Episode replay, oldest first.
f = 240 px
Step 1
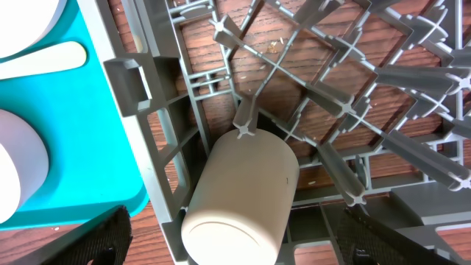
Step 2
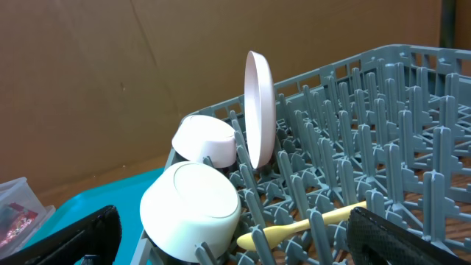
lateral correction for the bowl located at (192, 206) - Left
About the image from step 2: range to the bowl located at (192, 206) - 0.24 m
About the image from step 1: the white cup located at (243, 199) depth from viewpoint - 0.13 m
